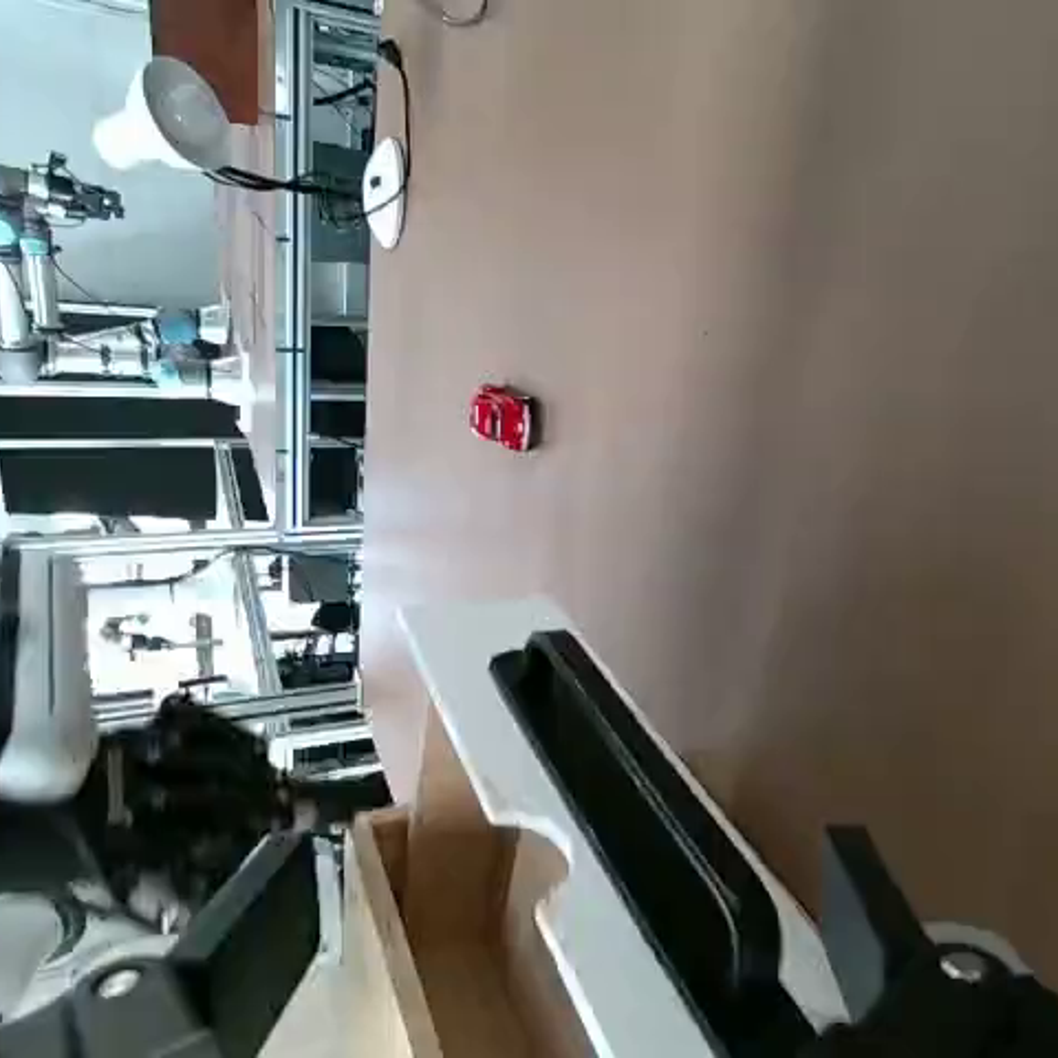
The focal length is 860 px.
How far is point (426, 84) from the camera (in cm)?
98.3
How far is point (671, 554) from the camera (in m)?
0.545
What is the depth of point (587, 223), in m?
0.627
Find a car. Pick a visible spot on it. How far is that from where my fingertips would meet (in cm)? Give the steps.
Where the fingertips would meet: pixel (575, 831), depth ~ 15.6 cm
Car: pixel (503, 413), depth ~ 74.4 cm
Ahead = object depth - fingertip depth = 74.4 - 15.6 = 58.8 cm
Right of the fingertips ~ -9.5 cm
Down from the fingertips ~ -15.9 cm
Straight-line distance = sqrt(ahead**2 + right**2 + down**2) = sqrt(58.8**2 + (-9.5)**2 + (-15.9)**2) = 61.6 cm
